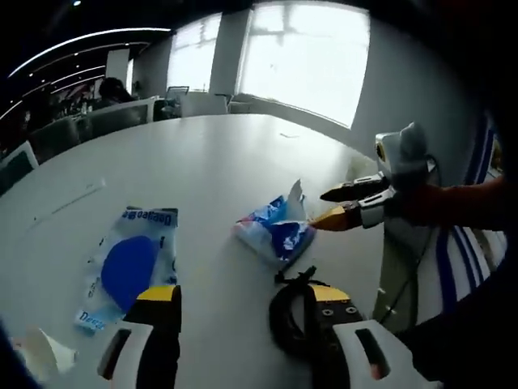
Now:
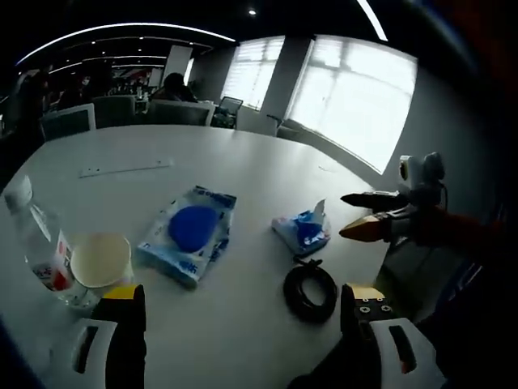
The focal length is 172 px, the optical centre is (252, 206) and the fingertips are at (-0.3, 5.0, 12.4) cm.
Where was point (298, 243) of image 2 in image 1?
[275, 255]
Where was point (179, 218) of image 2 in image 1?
[111, 263]
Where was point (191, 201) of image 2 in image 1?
[122, 232]
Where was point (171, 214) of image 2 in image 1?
[102, 260]
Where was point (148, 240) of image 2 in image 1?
[83, 307]
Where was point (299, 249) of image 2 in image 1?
[278, 261]
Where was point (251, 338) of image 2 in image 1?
out of view
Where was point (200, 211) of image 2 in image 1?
[134, 245]
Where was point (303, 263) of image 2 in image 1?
[290, 281]
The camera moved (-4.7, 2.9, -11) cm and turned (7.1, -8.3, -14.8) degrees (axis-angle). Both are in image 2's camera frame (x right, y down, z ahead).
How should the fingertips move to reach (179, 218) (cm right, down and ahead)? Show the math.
Match in image 1: (111, 263)
Lens distortion: too large to triangulate
Depth by eye ≈ 29.1 cm
Right of the camera ≈ -13.1 cm
Down from the camera ≈ 2.1 cm
Offset = (right, down, depth) - fingertips = (-13.1, 2.1, 29.1) - (-0.3, 5.0, 12.4) = (-12.8, -2.9, 16.7) cm
Between the fingers? no
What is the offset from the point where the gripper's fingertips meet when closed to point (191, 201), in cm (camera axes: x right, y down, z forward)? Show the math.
Match in image 1: (122, 232)
Lens distortion: too large to triangulate
Depth by eye ≈ 33.6 cm
Right of the camera ≈ -12.4 cm
Down from the camera ≈ -1.1 cm
Offset = (right, down, depth) - fingertips = (-12.4, -1.1, 33.6) - (-0.3, 5.0, 12.4) = (-12.1, -6.1, 21.2) cm
Between the fingers? no
